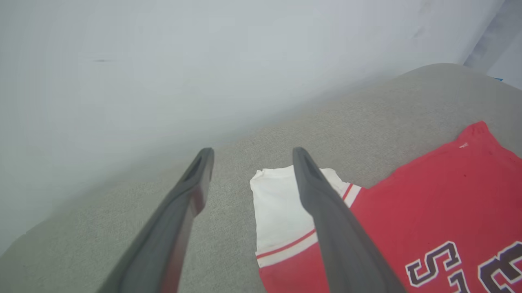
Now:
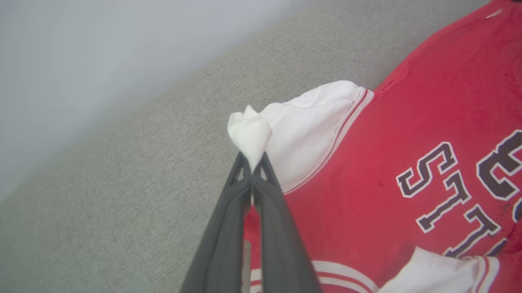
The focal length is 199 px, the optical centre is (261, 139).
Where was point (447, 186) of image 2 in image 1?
[451, 283]
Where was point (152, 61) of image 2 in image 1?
[208, 121]
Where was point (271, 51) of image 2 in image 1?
[307, 134]
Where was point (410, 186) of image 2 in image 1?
[417, 276]
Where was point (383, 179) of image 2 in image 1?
[393, 265]
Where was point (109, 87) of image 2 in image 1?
[169, 135]
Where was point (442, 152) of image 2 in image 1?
[447, 250]
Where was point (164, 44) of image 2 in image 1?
[221, 111]
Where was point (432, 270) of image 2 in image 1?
out of view
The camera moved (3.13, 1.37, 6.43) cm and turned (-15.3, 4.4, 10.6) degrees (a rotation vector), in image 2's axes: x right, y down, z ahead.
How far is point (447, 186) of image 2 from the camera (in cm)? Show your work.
In image 1: (451, 283)
Lens distortion: too large to triangulate
Estimated depth ≈ 18.5 cm
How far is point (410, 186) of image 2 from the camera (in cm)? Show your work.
In image 1: (417, 276)
Lens distortion: too large to triangulate
Estimated depth ≈ 19.1 cm
